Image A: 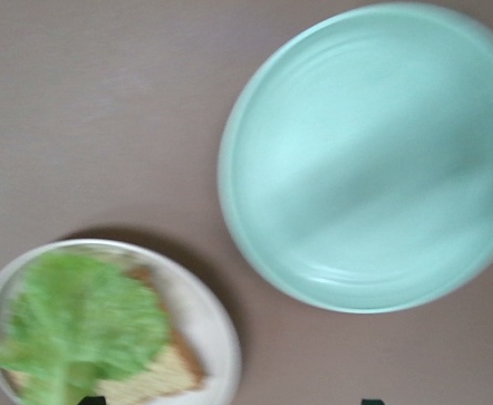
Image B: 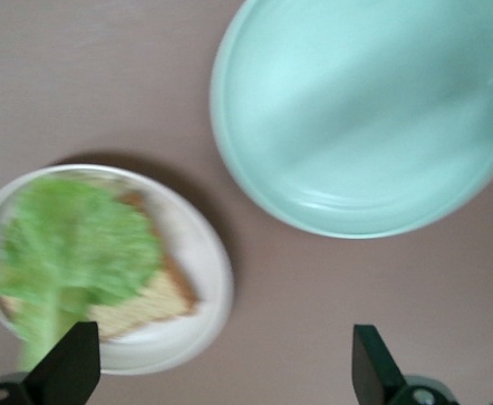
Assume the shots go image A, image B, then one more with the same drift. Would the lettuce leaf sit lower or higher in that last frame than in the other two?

Higher.

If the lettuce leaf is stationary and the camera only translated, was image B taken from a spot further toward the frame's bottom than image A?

Yes.

